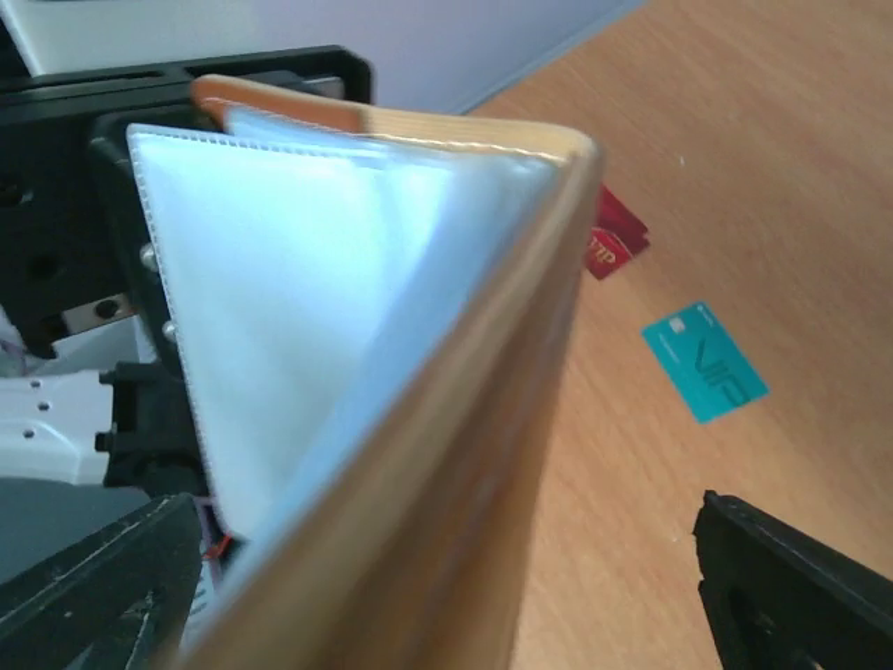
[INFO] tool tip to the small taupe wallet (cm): 5
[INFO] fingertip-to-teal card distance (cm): 36
